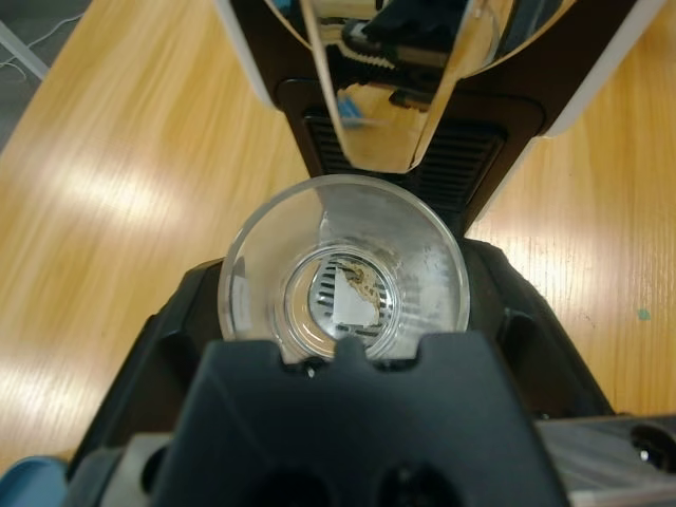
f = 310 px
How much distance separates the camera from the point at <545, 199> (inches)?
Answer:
Approx. 8.2 inches
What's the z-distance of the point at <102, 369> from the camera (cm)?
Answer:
Approx. 21.1 centimeters
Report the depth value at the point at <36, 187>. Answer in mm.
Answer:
Approx. 262 millimeters
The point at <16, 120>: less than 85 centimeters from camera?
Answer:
No
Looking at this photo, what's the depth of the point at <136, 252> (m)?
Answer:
Approx. 0.233 meters
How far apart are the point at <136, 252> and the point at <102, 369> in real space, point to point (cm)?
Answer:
Approx. 8.4 centimeters
